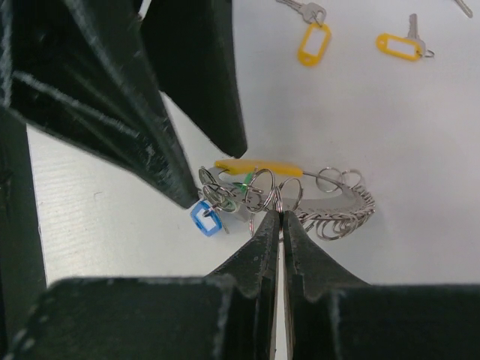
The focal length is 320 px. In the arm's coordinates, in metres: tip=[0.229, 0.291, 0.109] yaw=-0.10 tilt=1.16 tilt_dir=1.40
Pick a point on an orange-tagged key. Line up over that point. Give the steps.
Orange-tagged key: pixel (316, 40)
Where the gripper would land: (258, 237)
Error right in the picture ≈ 0.052 m
Error up in the picture ≈ 0.186 m
Picture right, in the arm's axes = (cos(yaw), sin(yaw)) = (cos(-0.10), sin(-0.10)) = (0.995, -0.100)
Picture up, in the arm's axes = (-sin(yaw), cos(yaw)) = (0.100, 0.995)
Move = error right * picture right + error up * picture up = 0.052 * (0.995, -0.100) + 0.186 * (0.100, 0.995) = (0.070, 0.180) m
New position = tip + move = (0.229, 0.291) + (0.070, 0.180) = (0.299, 0.471) m
Length of the move = sqrt(0.070^2 + 0.180^2) = 0.193 m
Lined up to begin with (within 0.02 m)? 0.193 >= 0.02, so no
